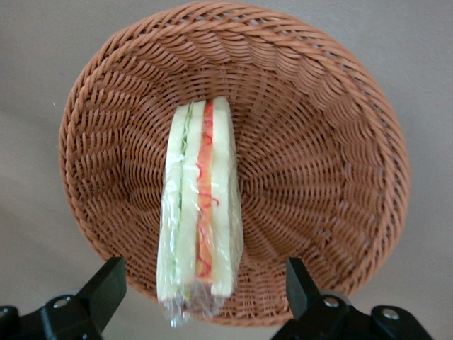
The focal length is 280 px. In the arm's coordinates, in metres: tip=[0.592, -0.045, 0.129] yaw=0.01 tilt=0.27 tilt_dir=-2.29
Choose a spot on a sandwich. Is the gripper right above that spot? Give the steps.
Sandwich: pixel (199, 212)
Where the gripper would land: (214, 244)
Offset right in the image ~ -0.011 m
Offset up in the image ~ 0.019 m
Image right, in the arm's axes = (cos(yaw), sin(yaw)) = (cos(0.01), sin(0.01)) = (1.000, 0.010)
Image up, in the arm's axes = (-sin(yaw), cos(yaw)) = (-0.010, 1.000)
Move = offset right * image right + offset up * image up = -0.011 * (1.000, 0.010) + 0.019 * (-0.010, 1.000) = (-0.011, 0.019) m
Target = tip + move = (0.592, -0.045) + (-0.011, 0.019) = (0.581, -0.026) m
Distance to move = sqrt((-0.011)**2 + 0.019**2) = 0.022 m
Lined up (within 0.02 m)? 0.022 >= 0.02, so no
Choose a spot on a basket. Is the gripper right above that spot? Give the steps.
Basket: pixel (325, 142)
Where the gripper would land: (214, 244)
Offset right in the image ~ 0.078 m
Offset up in the image ~ 0.047 m
Image right, in the arm's axes = (cos(yaw), sin(yaw)) = (cos(0.01), sin(0.01)) = (1.000, 0.010)
Image up, in the arm's axes = (-sin(yaw), cos(yaw)) = (-0.010, 1.000)
Move = offset right * image right + offset up * image up = 0.078 * (1.000, 0.010) + 0.047 * (-0.010, 1.000) = (0.078, 0.048) m
Target = tip + move = (0.592, -0.045) + (0.078, 0.048) = (0.670, 0.003) m
Distance to move = sqrt(0.078**2 + 0.048**2) = 0.092 m
Lined up (within 0.02 m)? 0.092 >= 0.02, so no
